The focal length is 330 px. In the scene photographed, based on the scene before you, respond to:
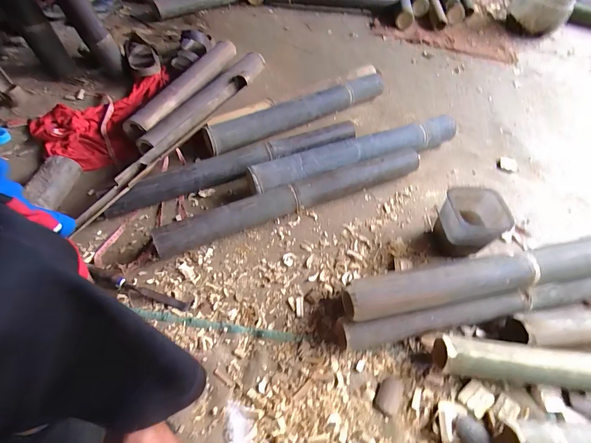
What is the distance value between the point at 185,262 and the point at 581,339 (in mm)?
749

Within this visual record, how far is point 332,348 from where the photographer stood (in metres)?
0.593

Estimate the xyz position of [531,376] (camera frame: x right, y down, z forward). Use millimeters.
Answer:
(395, 260, 554)

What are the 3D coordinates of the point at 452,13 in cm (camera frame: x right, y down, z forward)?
(54.8, -72.7, 116.6)

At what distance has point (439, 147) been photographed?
35.53 inches

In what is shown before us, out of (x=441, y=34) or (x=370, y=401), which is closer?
(x=370, y=401)

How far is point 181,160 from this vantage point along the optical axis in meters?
0.848

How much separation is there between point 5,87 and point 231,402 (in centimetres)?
102.5

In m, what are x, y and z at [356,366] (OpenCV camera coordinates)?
(0.107, 0.255, 0.579)

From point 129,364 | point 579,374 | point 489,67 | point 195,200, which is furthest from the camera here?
point 489,67

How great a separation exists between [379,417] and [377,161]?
1.786ft

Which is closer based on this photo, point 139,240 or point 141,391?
point 141,391

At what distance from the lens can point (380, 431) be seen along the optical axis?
52.2 centimetres

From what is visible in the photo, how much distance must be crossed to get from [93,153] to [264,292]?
583mm

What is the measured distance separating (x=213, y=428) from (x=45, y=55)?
3.658ft

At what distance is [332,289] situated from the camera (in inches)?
26.38

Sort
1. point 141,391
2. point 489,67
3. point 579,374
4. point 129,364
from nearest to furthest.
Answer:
point 129,364
point 141,391
point 579,374
point 489,67

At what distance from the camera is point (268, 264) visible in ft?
2.291

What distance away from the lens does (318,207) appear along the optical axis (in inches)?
31.16

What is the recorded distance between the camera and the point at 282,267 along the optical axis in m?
0.697

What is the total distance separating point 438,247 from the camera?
721 millimetres

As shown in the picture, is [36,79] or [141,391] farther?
[36,79]

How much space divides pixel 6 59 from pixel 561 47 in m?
1.885
